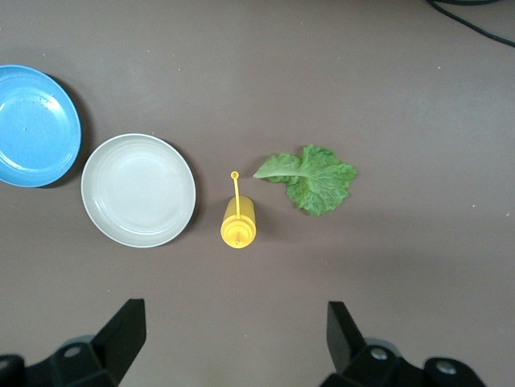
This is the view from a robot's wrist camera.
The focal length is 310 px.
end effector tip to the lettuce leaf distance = 39.2 centimeters
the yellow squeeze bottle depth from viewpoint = 41.1 centimeters
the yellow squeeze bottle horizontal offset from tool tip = 1.5 centimeters to the left
